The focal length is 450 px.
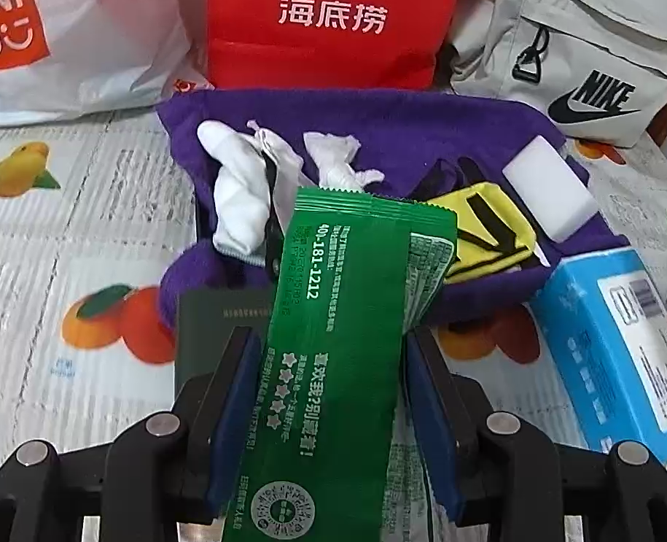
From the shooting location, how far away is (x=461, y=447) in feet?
0.238

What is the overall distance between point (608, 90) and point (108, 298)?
525 mm

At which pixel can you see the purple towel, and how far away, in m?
[397, 126], 0.399 m

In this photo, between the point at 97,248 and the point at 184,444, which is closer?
the point at 184,444

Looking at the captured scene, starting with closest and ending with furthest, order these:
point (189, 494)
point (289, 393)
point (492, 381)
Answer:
point (189, 494), point (289, 393), point (492, 381)

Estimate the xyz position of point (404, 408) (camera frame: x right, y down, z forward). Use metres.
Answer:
(0.018, 0.035, 0.110)

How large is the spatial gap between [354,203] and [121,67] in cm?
28.6

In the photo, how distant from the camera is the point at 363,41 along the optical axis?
14.62 inches

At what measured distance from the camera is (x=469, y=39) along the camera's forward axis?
1.319 ft

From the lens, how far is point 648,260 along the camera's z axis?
0.376 meters

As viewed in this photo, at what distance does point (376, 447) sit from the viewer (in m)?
0.101

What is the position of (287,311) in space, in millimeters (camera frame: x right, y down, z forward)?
(-13, 11, 123)

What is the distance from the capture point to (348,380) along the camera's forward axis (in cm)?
11.1

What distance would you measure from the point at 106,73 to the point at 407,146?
27.2 cm

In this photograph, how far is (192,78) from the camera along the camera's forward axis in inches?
15.24

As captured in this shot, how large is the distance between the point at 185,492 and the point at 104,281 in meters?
0.240

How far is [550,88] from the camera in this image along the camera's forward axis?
40.7 centimetres

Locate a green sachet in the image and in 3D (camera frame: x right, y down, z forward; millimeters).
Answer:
[338,389], at (1, 30, 109)

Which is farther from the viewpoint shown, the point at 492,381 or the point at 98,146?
the point at 98,146
